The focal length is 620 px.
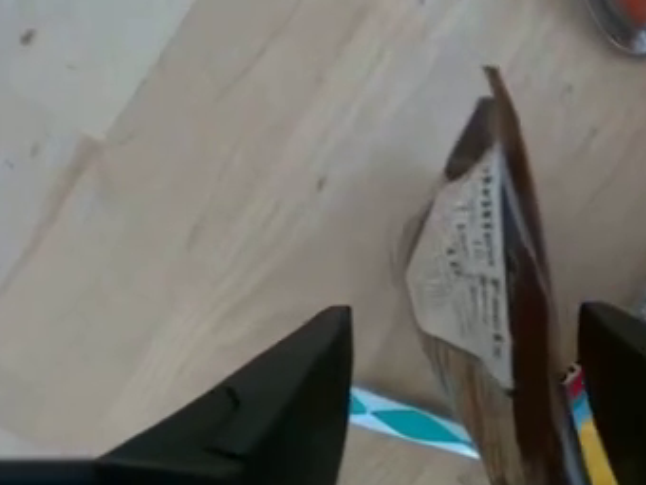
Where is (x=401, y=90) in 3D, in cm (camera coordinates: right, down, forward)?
(2.5, -4.7, 18.7)

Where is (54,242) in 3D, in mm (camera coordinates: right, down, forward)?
(-81, 0, 199)

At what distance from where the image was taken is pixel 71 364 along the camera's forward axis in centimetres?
20.0

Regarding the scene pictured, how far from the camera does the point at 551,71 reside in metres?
0.183

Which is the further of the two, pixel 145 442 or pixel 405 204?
pixel 405 204

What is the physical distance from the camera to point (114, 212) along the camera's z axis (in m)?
0.197

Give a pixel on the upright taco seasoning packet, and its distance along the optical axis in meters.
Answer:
[493, 324], 0.072 meters

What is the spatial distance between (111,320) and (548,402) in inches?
6.17

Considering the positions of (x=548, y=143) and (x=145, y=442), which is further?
(x=548, y=143)

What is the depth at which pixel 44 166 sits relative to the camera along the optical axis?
19.8 centimetres

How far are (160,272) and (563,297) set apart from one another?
12.5 cm

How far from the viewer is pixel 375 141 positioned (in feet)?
0.620

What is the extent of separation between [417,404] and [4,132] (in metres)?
0.151

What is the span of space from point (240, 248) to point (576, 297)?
10.6 centimetres

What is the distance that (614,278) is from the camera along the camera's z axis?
0.605 ft

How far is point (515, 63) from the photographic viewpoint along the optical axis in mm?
184

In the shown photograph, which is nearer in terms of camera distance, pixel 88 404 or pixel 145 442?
pixel 145 442

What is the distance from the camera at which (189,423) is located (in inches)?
2.71
